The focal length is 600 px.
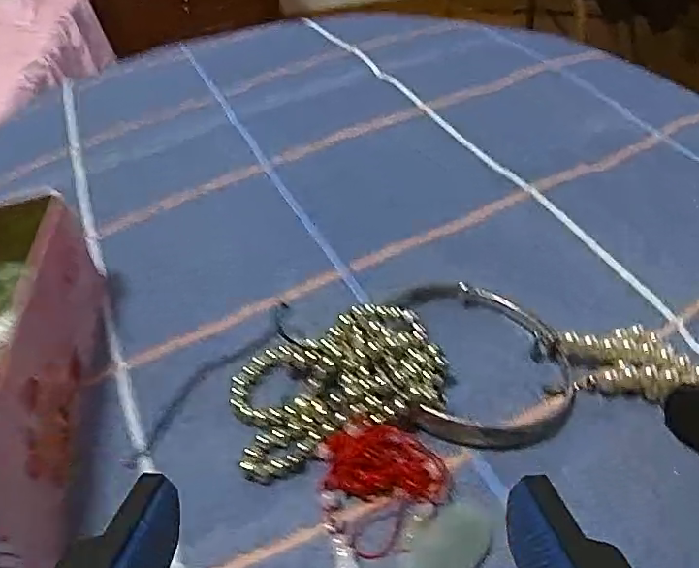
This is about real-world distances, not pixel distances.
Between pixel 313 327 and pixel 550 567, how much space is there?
0.443 feet

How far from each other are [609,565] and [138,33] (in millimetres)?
1789

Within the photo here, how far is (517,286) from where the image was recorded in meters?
0.214

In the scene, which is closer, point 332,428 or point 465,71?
point 332,428

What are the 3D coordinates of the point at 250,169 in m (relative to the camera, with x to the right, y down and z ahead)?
(-0.048, -0.057, 0.288)

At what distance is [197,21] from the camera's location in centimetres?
158.2

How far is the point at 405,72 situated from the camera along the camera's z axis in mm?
345

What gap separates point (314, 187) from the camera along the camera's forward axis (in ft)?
0.892

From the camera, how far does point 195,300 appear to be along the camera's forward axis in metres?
0.227

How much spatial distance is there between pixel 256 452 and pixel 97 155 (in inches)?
8.71

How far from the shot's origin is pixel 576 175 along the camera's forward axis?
0.257m

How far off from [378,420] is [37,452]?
0.103 meters

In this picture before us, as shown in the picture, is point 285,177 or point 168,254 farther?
point 285,177

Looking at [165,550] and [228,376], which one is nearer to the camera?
[165,550]

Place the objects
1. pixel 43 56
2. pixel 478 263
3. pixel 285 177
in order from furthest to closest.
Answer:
pixel 43 56
pixel 285 177
pixel 478 263

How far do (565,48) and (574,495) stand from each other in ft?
0.987

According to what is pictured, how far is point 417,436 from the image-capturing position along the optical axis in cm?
17.3

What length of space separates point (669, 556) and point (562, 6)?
1.744 meters

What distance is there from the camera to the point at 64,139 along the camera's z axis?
1.088 feet

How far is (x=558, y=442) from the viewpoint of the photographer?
16.6 centimetres

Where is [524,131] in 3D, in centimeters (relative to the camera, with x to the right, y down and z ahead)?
(8.9, -7.8, 28.8)

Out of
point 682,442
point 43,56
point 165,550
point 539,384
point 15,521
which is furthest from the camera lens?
point 43,56

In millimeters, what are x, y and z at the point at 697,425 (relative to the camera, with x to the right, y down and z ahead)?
(103, 40, 151)
